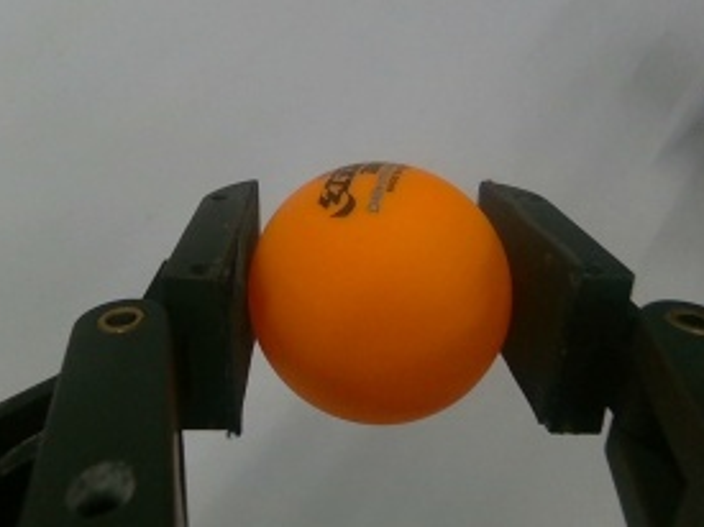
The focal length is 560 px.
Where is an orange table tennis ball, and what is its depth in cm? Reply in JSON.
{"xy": [382, 282], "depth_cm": 7.7}
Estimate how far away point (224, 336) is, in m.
0.076
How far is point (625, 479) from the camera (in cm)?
7.1
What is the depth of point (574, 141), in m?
0.262
